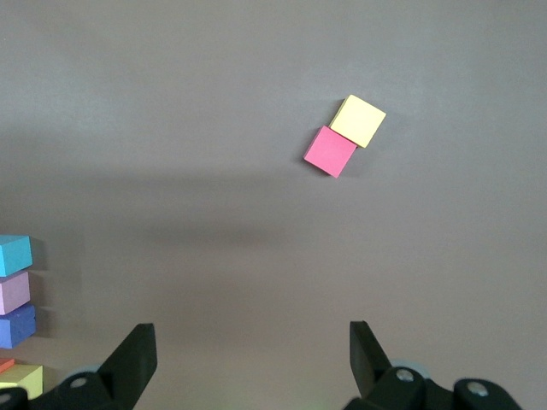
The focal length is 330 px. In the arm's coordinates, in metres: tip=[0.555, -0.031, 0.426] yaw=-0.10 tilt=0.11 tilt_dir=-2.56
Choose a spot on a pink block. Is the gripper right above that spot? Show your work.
Pink block: at (329, 153)
Where the gripper would land: (288, 194)
Gap right in the image ≈ 0.066 m
Gap up in the image ≈ 0.074 m
Image right, in the arm's axes = (cos(yaw), sin(yaw)) = (cos(-0.10), sin(-0.10)) = (0.995, -0.100)
Image up, in the arm's axes = (-sin(yaw), cos(yaw)) = (0.100, 0.995)
Move = gap right * image right + gap up * image up = 0.066 * (0.995, -0.100) + 0.074 * (0.100, 0.995) = (0.073, 0.067) m
Goal = tip + move = (0.555, -0.031) + (0.073, 0.067) = (0.628, 0.036) m
Distance to move = sqrt(0.073^2 + 0.067^2) = 0.099 m
Lined up (within 0.02 m)? 0.099 >= 0.02, so no
